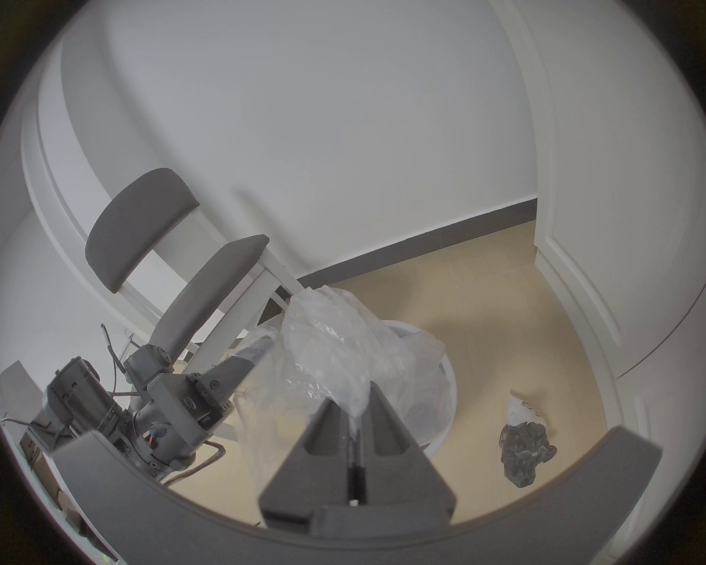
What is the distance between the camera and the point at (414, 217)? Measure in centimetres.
Roughly 62.0 centimetres.
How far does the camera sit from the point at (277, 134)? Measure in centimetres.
Roughly 45.7 centimetres.
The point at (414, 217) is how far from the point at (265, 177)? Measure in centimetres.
Roughly 52.7 centimetres.
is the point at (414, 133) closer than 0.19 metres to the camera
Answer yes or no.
No.
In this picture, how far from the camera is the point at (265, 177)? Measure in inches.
Roughly 21.9 inches.
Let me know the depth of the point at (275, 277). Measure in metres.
Roughly 0.329 metres.
